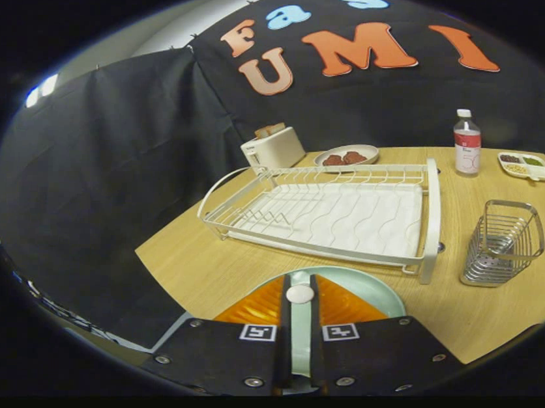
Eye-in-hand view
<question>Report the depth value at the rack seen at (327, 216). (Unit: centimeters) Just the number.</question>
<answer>40.9</answer>
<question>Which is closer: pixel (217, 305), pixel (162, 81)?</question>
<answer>pixel (217, 305)</answer>
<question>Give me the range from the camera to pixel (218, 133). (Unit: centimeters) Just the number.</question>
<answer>104.7</answer>
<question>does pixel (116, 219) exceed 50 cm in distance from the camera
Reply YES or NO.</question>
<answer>YES</answer>
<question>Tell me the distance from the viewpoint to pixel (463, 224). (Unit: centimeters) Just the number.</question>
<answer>24.6</answer>
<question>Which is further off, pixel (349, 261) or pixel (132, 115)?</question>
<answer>pixel (132, 115)</answer>
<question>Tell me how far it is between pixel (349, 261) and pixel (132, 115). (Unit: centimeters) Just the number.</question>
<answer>110.4</answer>
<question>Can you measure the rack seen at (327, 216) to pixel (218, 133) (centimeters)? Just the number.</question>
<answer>87.7</answer>
